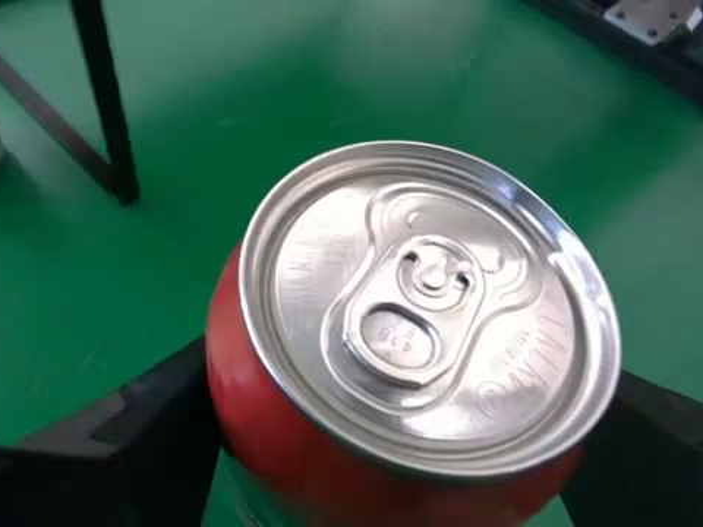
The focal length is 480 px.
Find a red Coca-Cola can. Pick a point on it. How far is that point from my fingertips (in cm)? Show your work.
Where the fingertips would meet: pixel (377, 350), depth ≈ 11.0 cm
Red Coca-Cola can: pixel (412, 330), depth ≈ 7.3 cm
Forward = object depth − fingertip depth = 7.3 − 11.0 = -3.7 cm
Right of the fingertips ≈ 0.2 cm
Down from the fingertips ≈ -1.0 cm
Straight-line distance = √(forward² + right² + down²) = √((-3.7)² + 0.2² + (-1.0)²) = 3.8 cm
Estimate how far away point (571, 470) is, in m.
0.075
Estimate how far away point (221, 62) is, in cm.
30.9
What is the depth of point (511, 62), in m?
0.376
